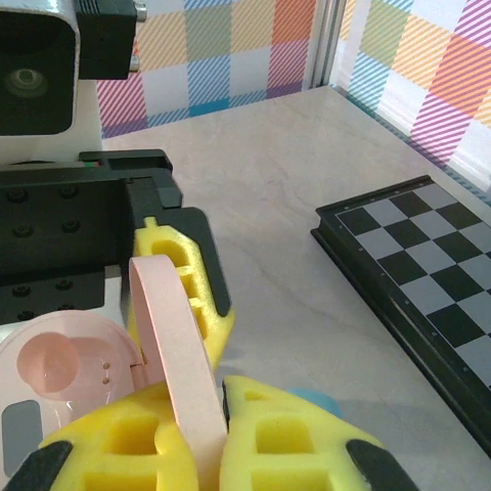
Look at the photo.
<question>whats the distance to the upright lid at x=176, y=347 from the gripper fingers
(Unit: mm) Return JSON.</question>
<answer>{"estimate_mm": 29}</answer>
